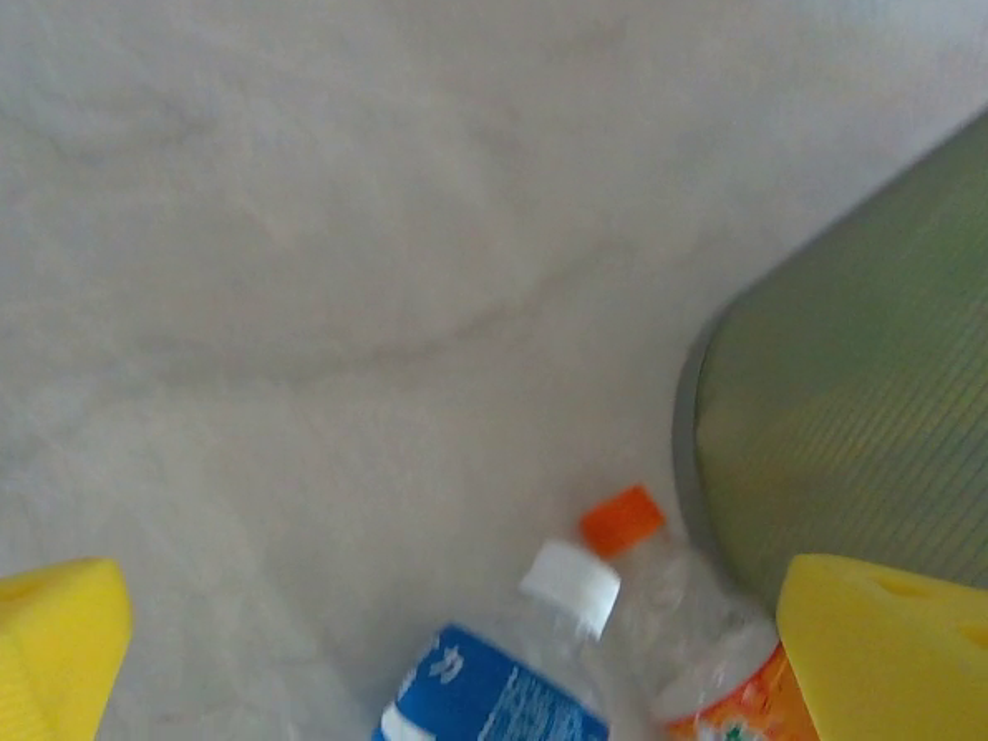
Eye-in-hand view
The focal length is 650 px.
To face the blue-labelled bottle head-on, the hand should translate 1 inch right and 4 inches down.
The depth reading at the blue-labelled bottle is 7 inches.
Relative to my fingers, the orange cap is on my right.
